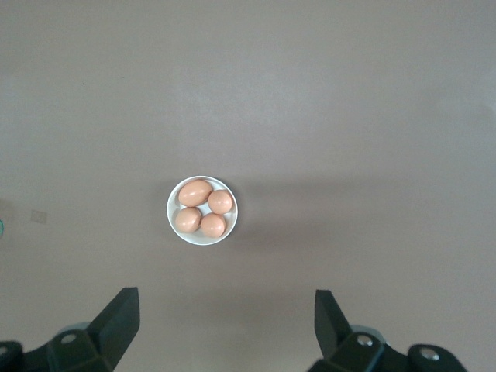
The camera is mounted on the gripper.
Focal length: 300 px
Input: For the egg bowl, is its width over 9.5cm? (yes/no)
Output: Yes.
